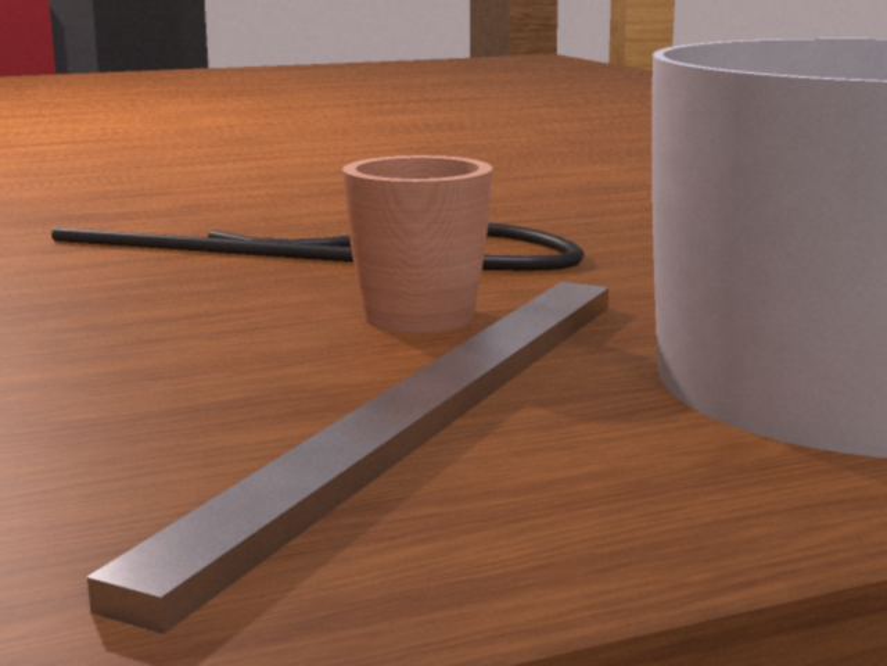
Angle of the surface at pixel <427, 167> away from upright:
3 degrees
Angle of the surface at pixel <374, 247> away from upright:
7 degrees
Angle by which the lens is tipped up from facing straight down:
73 degrees
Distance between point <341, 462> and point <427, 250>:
133 mm
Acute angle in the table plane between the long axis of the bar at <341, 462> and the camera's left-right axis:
63 degrees
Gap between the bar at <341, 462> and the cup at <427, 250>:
18 mm
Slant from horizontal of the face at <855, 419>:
85 degrees
